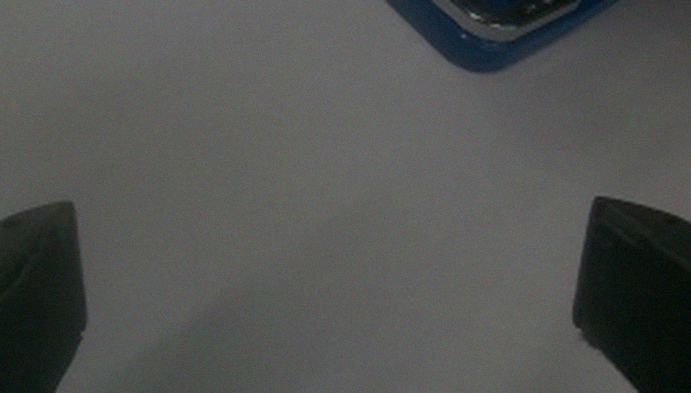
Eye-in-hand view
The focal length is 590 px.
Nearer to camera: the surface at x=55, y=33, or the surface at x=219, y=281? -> The surface at x=219, y=281.
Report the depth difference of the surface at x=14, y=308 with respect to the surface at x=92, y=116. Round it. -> -9 centimetres.
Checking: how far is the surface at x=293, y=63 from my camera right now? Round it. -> 19 centimetres.
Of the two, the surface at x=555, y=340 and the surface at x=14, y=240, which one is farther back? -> The surface at x=555, y=340.
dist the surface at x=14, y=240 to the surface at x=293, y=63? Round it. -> 13 centimetres.
